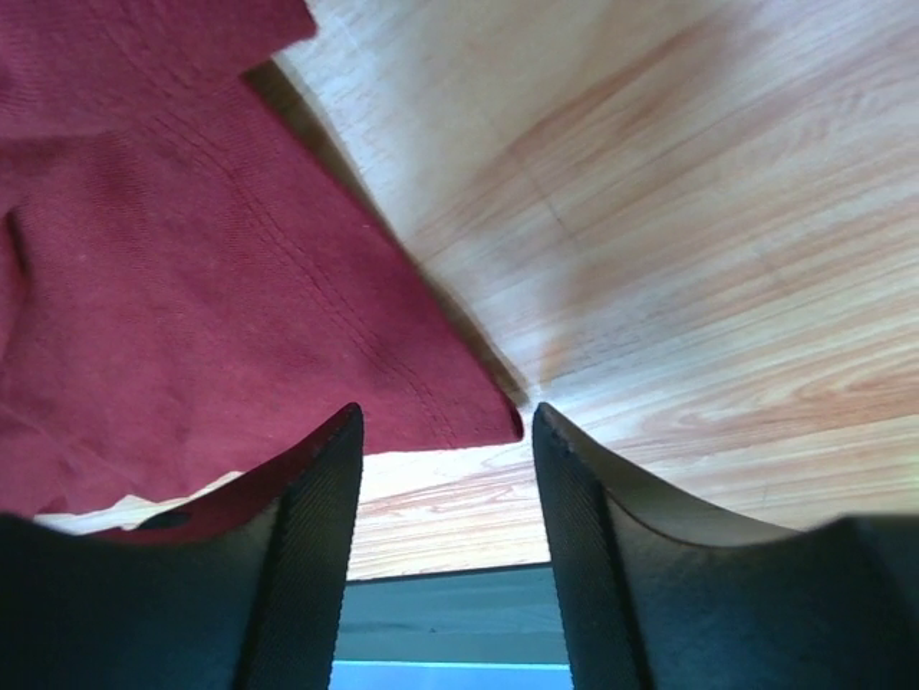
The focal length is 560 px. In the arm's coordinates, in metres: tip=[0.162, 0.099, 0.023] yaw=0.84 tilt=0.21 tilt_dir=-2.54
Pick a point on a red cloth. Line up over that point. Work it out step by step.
Red cloth: at (203, 298)
Where the gripper would land: (454, 399)
Error right in the image ≈ -0.066 m
Error up in the image ≈ 0.027 m
Image right, in the arm's axes = (cos(yaw), sin(yaw)) = (cos(0.84), sin(0.84)) = (0.667, 0.745)
Image up, in the arm's axes = (-sin(yaw), cos(yaw)) = (-0.745, 0.667)
Move = error right · image right + error up · image up = -0.066 · (0.667, 0.745) + 0.027 · (-0.745, 0.667) = (-0.064, -0.031) m
Goal = tip + move = (0.162, 0.099) + (-0.064, -0.031) = (0.098, 0.068) m
Length of the move = √((-0.064)² + (-0.031)²) = 0.071 m
Lined up before the move (within 0.02 m)? 0.071 ≥ 0.02, so no
